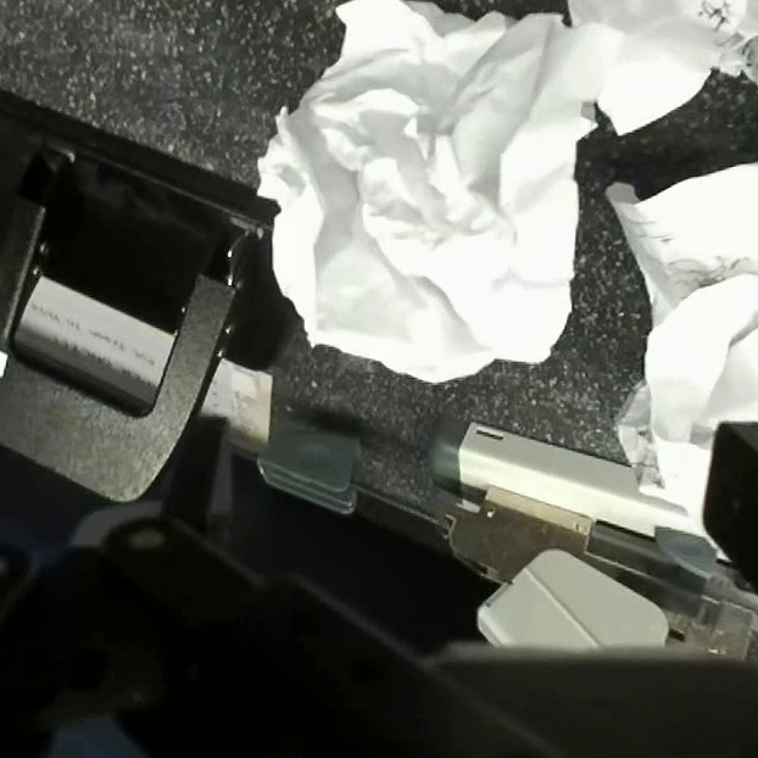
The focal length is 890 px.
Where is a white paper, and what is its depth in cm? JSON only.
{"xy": [463, 171], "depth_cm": 22.4}
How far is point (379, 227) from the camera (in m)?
0.273
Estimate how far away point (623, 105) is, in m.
0.260
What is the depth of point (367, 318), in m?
0.288
